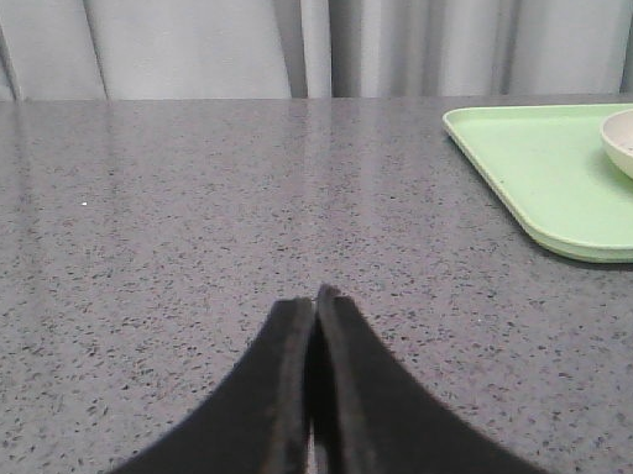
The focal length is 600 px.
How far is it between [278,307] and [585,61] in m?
0.623

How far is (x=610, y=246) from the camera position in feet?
0.991

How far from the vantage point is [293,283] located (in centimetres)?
29.9

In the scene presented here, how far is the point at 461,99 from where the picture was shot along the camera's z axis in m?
0.620

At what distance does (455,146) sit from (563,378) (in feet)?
0.917

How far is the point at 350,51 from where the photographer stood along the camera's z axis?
0.622 m

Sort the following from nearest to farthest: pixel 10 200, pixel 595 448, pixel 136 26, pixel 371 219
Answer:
pixel 595 448
pixel 371 219
pixel 10 200
pixel 136 26

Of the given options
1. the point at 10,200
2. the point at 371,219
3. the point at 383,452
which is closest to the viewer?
the point at 383,452

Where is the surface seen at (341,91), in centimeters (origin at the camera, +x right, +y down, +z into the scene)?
(2.7, -15.6, 64.2)

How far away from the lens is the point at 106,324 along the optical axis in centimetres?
27.0

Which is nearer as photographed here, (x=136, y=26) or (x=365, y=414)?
(x=365, y=414)

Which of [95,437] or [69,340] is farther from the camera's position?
[69,340]

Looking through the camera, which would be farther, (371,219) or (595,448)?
(371,219)

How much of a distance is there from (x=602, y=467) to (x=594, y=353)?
61 millimetres

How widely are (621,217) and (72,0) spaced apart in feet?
1.691

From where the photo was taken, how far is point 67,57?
0.602 m

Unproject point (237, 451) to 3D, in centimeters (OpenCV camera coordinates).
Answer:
(-0.8, 2.3, 6.6)

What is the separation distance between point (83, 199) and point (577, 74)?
512mm

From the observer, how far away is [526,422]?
0.217 m

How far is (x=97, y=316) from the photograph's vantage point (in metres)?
0.276

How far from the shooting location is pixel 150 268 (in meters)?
0.314

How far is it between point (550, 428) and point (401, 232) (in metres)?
0.153

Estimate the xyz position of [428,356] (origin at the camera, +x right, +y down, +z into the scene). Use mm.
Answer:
(45, 48, 248)
